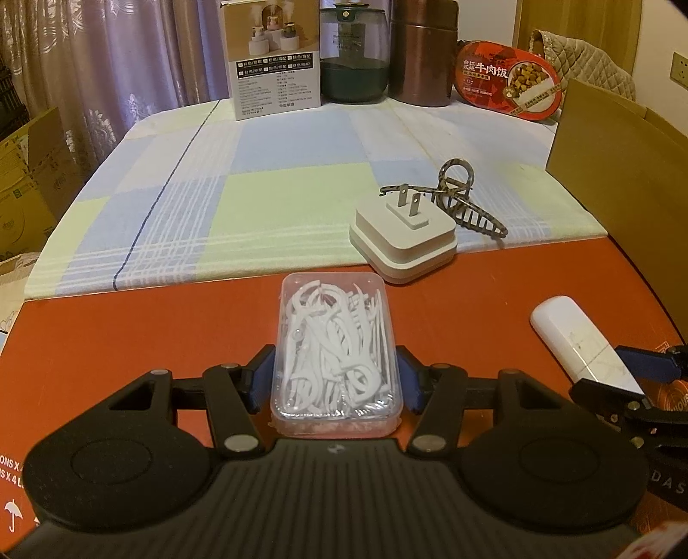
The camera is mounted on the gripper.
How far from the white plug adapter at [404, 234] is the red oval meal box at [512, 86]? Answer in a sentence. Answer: My estimate is 45.9 centimetres.
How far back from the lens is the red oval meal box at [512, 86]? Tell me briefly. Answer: Roughly 42.8 centimetres.
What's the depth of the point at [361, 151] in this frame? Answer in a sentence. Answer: The depth is 33.4 centimetres.
